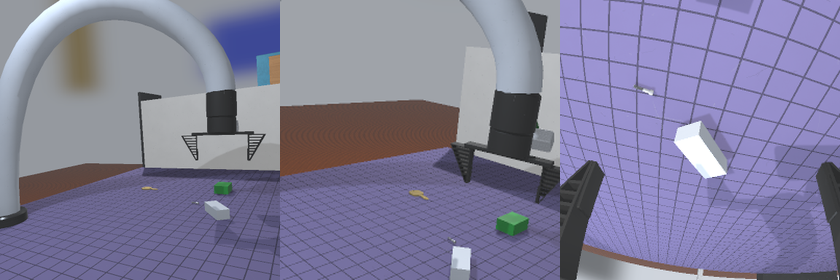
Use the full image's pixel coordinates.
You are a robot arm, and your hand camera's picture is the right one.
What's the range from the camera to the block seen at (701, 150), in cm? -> 20.8 cm.
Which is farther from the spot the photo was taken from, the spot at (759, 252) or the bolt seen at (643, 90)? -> The spot at (759, 252).
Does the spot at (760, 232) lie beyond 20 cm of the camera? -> Yep.
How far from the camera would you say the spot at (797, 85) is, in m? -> 0.166 m.
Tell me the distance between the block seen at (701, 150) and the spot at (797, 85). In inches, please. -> 3.9 in.
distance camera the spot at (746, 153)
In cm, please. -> 23.2 cm.
